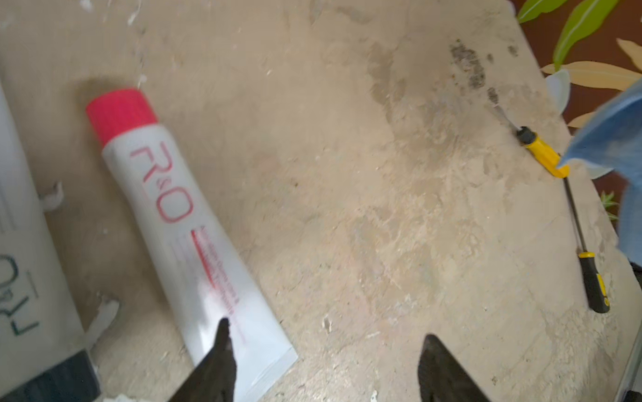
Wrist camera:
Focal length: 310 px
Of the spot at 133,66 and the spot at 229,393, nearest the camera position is the spot at 229,393.
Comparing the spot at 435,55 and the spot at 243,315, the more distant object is the spot at 435,55.
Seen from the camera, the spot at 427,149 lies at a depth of 11 inches.
